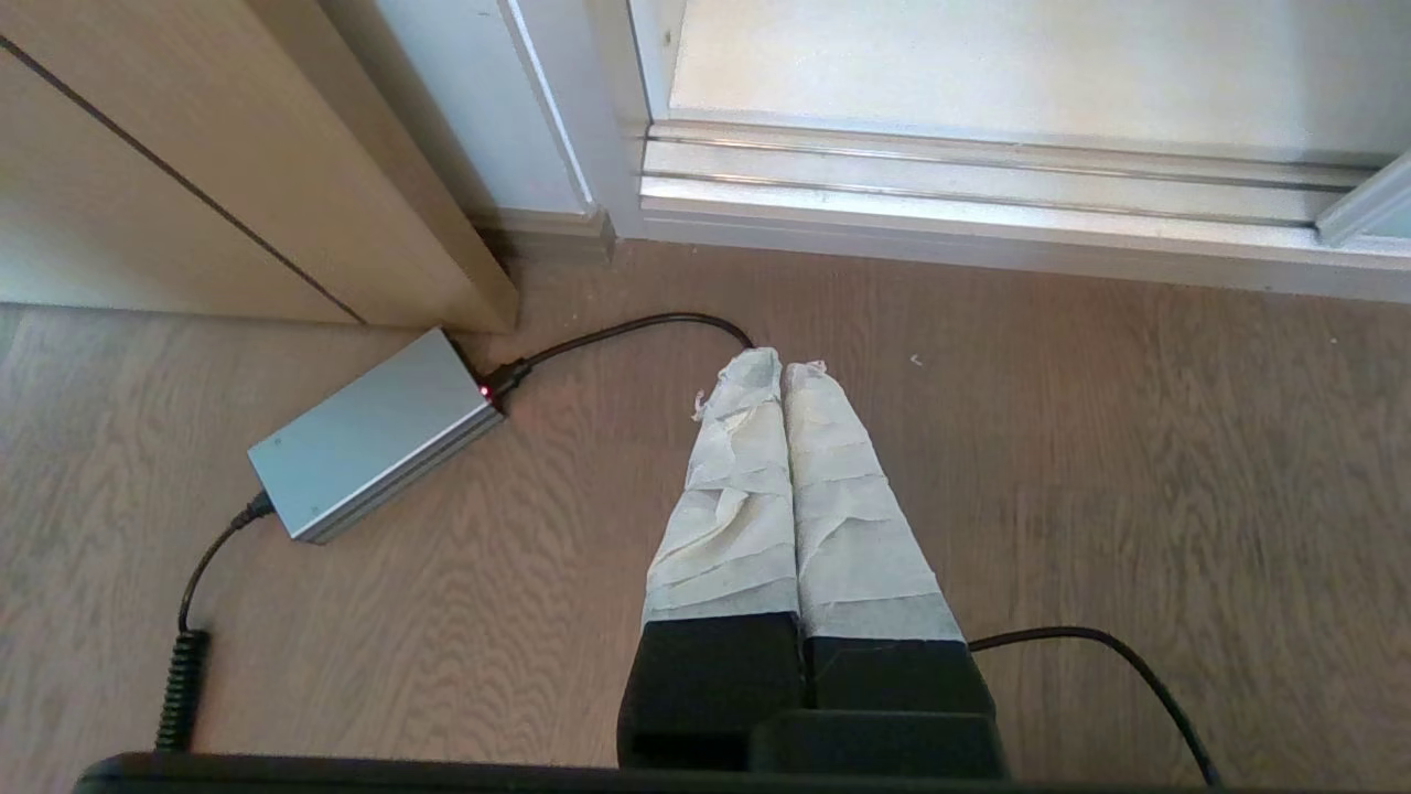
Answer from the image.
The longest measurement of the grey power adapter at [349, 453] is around 21 cm.
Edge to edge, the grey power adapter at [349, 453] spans 11 cm.
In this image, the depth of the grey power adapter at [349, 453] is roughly 66 cm.
